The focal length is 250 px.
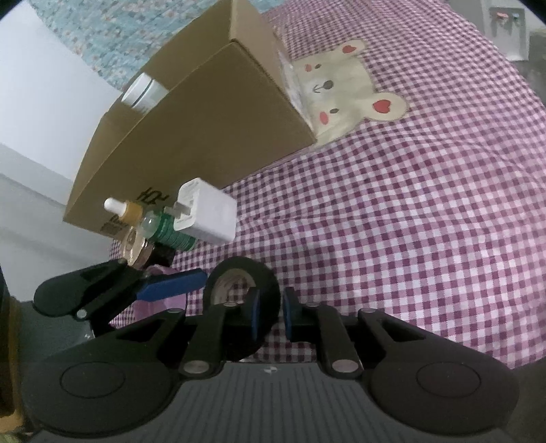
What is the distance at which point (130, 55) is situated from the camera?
776 millimetres

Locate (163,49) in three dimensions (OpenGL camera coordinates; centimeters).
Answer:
(-14.9, 25.5, -26.3)

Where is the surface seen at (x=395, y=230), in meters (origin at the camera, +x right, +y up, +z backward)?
(0.075, 0.002, -0.143)

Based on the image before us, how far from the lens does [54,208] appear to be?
848mm

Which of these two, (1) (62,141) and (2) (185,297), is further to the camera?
(1) (62,141)

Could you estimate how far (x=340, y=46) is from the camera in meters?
0.226

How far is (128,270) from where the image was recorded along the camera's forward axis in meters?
0.175

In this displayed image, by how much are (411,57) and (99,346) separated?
291 millimetres

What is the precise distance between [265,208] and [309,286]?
76 mm

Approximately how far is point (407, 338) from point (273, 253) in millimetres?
129

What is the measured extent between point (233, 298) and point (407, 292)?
113 millimetres

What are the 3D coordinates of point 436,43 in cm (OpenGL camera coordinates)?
(16.1, 18.6, -15.6)

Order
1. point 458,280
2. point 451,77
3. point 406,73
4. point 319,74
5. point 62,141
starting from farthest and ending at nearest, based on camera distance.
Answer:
point 62,141, point 319,74, point 406,73, point 451,77, point 458,280

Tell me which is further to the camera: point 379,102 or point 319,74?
point 319,74

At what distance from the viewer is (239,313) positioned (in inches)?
3.76

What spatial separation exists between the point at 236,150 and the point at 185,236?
92 millimetres

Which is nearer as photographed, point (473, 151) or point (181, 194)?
point (473, 151)

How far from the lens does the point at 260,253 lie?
19.6 centimetres

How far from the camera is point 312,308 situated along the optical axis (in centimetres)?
9.6

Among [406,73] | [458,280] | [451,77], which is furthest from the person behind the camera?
[406,73]

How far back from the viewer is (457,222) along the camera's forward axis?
122 millimetres

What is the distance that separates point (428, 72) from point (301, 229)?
179 millimetres

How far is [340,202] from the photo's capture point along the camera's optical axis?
171 millimetres
